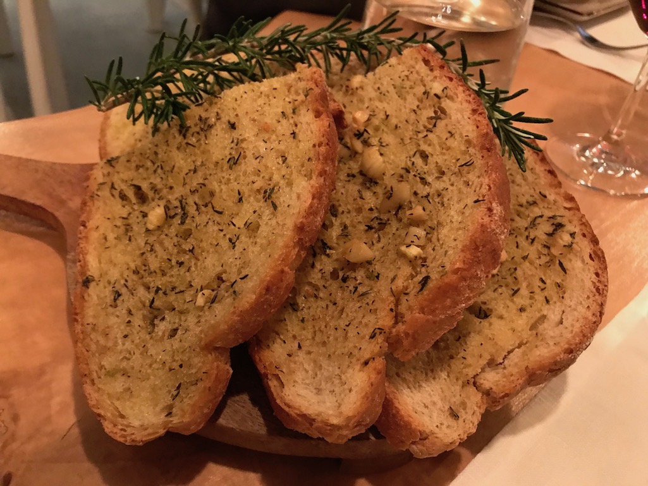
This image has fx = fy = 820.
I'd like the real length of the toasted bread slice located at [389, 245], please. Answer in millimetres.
130 mm
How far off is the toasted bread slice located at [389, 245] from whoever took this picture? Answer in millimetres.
282 mm
